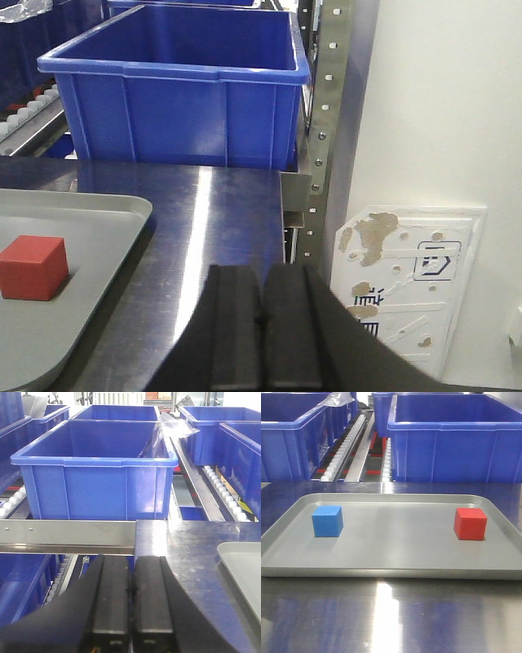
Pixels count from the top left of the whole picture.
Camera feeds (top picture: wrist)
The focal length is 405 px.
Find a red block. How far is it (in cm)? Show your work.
Position in the image: (32, 268)
Edge pixels: (34, 235), (34, 300)
Size in pixels = 300 - 235 = 65 px
Physical size ≈ 5.0 cm
Depth = focal length · physical size / size in pixels = 405 · 5.0 / 65 = 31.2 cm
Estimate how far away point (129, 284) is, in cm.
34.0
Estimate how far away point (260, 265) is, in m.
0.37
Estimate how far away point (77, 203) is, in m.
0.44
